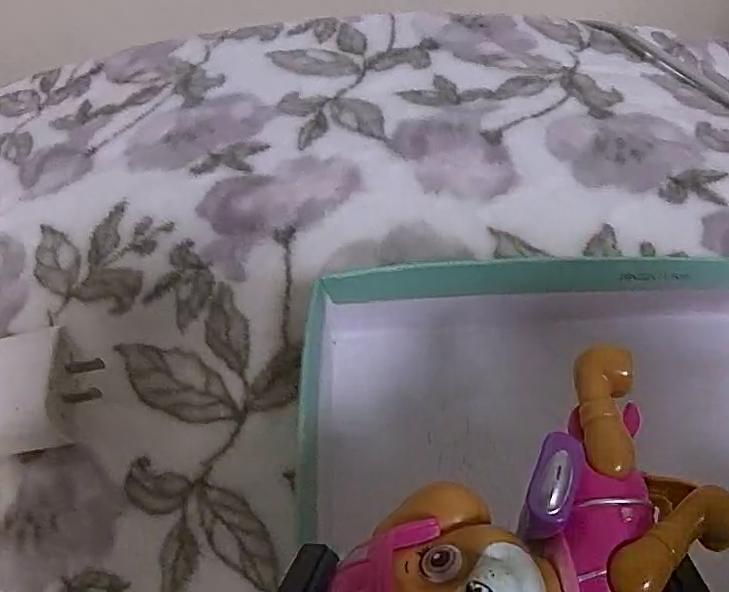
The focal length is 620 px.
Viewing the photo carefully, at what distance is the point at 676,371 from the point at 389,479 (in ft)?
0.34

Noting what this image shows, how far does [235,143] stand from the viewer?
0.29 meters

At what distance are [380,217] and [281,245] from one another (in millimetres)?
41

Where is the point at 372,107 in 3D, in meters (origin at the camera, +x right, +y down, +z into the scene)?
(0.001, -0.092, 0.293)

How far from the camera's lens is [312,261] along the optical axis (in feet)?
0.78

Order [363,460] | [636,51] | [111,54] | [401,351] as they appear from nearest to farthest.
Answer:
[363,460] < [401,351] < [636,51] < [111,54]

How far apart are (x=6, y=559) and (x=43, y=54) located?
0.35m

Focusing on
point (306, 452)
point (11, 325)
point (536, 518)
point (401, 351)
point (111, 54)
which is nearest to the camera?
point (536, 518)

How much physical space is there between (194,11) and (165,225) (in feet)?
0.63

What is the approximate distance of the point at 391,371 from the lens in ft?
0.66

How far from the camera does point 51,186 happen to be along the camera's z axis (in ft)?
0.97

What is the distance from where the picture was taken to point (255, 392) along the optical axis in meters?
0.21

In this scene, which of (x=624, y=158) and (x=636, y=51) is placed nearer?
(x=624, y=158)

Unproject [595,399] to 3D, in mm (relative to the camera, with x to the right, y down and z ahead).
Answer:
(43, 19, 109)

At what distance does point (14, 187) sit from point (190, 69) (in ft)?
0.39

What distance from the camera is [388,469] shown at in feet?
0.60

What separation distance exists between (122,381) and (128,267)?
0.06 m

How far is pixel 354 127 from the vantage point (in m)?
0.28

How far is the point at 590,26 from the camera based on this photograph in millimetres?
332

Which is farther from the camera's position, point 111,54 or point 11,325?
point 111,54

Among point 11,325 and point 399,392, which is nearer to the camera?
point 399,392

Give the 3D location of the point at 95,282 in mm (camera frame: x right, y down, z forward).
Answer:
(-117, -10, 249)

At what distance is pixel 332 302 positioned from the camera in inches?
7.93
